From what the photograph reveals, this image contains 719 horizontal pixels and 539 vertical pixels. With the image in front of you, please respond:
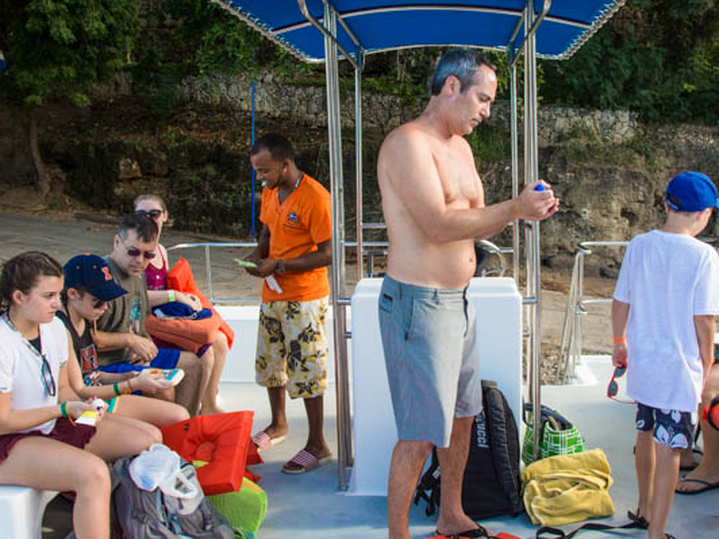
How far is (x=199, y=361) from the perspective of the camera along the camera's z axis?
4.56 meters

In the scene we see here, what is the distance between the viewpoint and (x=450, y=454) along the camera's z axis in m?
3.52

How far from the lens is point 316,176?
17005 mm

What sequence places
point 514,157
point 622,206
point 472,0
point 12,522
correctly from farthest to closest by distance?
point 622,206 > point 514,157 > point 472,0 > point 12,522

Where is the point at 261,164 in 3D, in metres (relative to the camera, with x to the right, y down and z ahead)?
(-0.50, -0.55, 4.27)

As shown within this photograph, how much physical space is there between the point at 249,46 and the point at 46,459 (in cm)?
1243

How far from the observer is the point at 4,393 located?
3029 mm

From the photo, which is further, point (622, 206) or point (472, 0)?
point (622, 206)

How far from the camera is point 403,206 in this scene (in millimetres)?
3109

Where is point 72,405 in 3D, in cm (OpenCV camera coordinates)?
(-106, 50, 318)

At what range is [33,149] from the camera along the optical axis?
1843cm

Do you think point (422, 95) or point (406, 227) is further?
point (422, 95)

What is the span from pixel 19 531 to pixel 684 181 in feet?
9.20

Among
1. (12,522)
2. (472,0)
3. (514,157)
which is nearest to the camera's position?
(12,522)

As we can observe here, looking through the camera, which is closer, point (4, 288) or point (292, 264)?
point (4, 288)

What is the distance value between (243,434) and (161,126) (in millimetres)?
16457

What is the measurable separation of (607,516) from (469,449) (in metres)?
0.71

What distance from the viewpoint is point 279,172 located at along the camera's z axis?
14.1ft

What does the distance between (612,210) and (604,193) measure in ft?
1.24

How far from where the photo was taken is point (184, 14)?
17.0m

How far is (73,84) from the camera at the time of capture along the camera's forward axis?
17296mm

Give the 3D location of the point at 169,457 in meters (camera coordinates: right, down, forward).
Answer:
(-0.73, 0.72, 3.28)

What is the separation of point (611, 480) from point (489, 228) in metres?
1.68
